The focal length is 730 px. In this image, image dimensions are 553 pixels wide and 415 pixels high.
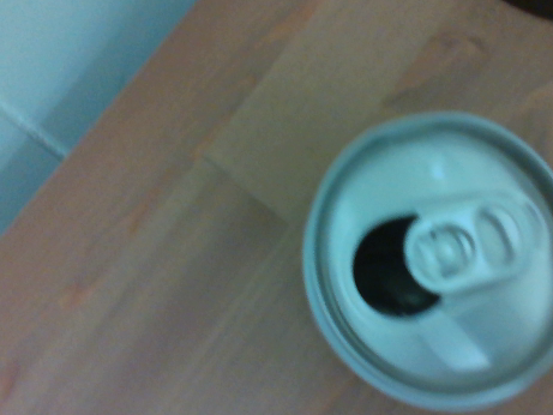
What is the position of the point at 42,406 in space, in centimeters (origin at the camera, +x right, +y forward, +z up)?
(-10.2, 32.7, -8.7)

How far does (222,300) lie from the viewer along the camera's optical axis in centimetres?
33.0

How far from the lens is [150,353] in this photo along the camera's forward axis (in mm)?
328

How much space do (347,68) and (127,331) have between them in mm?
158

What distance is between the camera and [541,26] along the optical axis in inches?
13.34

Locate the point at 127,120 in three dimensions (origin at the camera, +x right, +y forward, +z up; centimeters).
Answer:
(-7.0, 35.2, 4.1)

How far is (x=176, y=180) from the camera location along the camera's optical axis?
1.127 ft

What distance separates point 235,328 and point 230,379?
0.022 m

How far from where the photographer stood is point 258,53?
35.3cm

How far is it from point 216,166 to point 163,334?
0.080m

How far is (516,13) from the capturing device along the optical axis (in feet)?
1.123

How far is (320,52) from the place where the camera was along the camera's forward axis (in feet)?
1.147

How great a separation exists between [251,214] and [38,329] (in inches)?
4.22

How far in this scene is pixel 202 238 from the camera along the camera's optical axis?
337 mm

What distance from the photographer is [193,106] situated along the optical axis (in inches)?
13.78

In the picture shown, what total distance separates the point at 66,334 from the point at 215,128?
0.115m

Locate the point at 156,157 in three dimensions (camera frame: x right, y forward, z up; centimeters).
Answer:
(-5.6, 34.7, 2.3)

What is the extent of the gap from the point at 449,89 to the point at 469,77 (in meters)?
0.011
